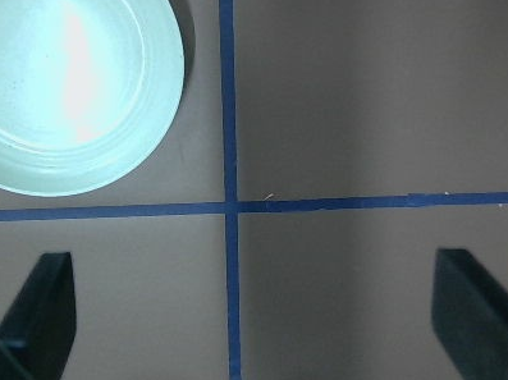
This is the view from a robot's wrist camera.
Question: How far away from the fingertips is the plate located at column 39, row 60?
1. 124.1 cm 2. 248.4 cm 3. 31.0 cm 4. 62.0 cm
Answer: 3

